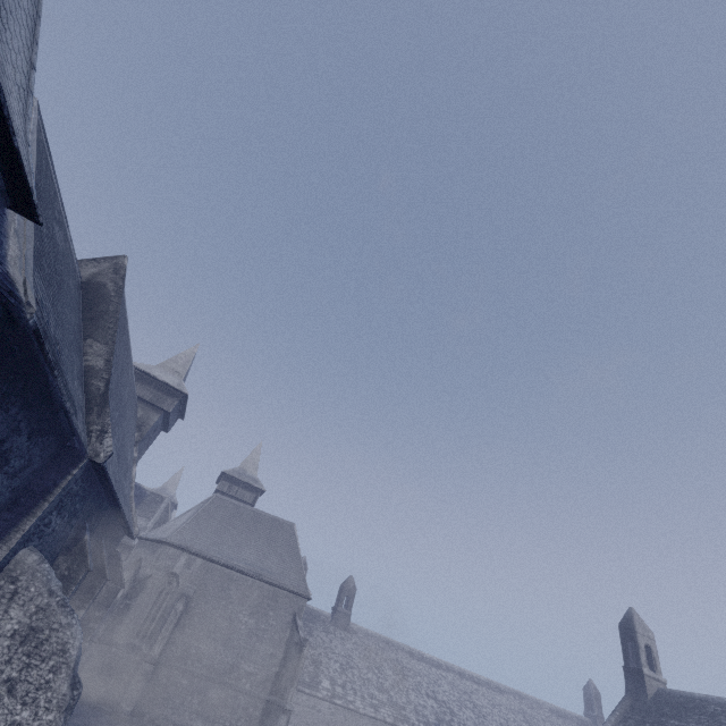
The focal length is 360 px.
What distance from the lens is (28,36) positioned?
167 inches

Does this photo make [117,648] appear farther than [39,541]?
Yes

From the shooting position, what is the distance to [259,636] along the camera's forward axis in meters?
21.9

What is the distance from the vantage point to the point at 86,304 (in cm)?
1219

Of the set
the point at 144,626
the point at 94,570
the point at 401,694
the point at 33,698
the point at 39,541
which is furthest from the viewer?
the point at 401,694

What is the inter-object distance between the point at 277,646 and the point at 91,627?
1001 centimetres

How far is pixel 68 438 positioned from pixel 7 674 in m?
5.04

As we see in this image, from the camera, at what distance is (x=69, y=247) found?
35.4 feet

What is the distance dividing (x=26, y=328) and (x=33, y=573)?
650 centimetres

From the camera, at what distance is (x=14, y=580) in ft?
28.0

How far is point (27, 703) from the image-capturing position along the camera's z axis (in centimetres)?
759

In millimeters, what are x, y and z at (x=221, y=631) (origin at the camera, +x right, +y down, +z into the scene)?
(-8413, 15982, 21625)

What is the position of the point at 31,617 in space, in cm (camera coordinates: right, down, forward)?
(-758, 582, 830)

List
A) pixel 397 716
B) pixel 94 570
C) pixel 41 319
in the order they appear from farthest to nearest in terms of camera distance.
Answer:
pixel 397 716 > pixel 94 570 > pixel 41 319

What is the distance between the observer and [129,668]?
772 inches

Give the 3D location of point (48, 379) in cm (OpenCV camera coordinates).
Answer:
(-659, 34, 759)

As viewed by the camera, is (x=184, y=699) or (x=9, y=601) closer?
(x=9, y=601)

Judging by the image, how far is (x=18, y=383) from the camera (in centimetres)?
682

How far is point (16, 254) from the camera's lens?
5.77m

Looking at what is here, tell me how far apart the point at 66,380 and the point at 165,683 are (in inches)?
827

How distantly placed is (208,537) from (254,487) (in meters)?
9.57

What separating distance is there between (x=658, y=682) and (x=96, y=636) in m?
32.3
